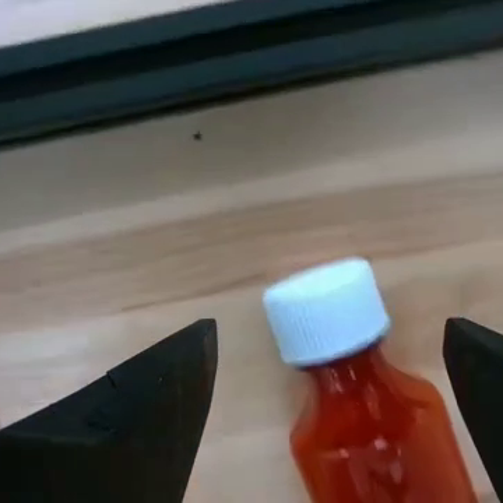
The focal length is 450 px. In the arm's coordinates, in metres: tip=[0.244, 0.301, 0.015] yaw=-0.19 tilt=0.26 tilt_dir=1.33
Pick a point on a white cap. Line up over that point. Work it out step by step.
White cap: pixel (327, 313)
Where the gripper would land: (332, 327)
Error right in the picture ≈ -0.001 m
Error up in the picture ≈ 0.004 m
Picture right, in the arm's axes = (cos(yaw), sin(yaw)) = (cos(-0.19), sin(-0.19)) = (0.982, -0.189)
Picture up, in the arm's axes = (-sin(yaw), cos(yaw)) = (0.189, 0.982)
Move = error right * picture right + error up * picture up = -0.001 * (0.982, -0.189) + 0.004 * (0.189, 0.982) = (0.000, 0.004) m
Target = tip + move = (0.244, 0.301) + (0.000, 0.004) = (0.244, 0.305) m
Length of the move = sqrt(0.000^2 + 0.004^2) = 0.004 m
Lined up before moving (within 0.02 m)? 0.004 < 0.02, so yes
